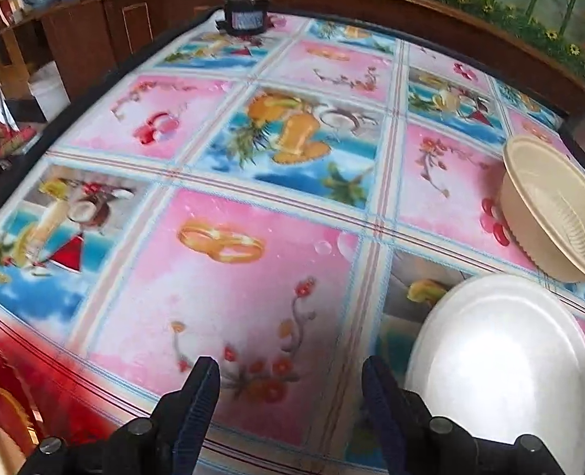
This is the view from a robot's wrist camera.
**Do you think the point at column 173, row 229 or the white plate seen at column 500, row 371 is closer to the camera? Use a full sentence.**
Of the two, the point at column 173, row 229 and the white plate seen at column 500, row 371, the one nearest the camera is the white plate seen at column 500, row 371.

**Do you think the point at column 457, row 197 or the point at column 308, row 296 is closer to the camera? Use a full sentence.**
Of the two, the point at column 457, row 197 and the point at column 308, row 296, the one nearest the camera is the point at column 308, row 296.

**Do you think the table seen at column 254, row 277 or the point at column 160, row 98 is closer to the camera? Use a full sentence.**
Of the two, the table seen at column 254, row 277 and the point at column 160, row 98, the one nearest the camera is the table seen at column 254, row 277.

**Do you think the point at column 502, row 423 or the point at column 68, row 286 is closer to the camera? Use a full sentence.**
Of the two, the point at column 502, row 423 and the point at column 68, row 286, the one nearest the camera is the point at column 502, row 423.

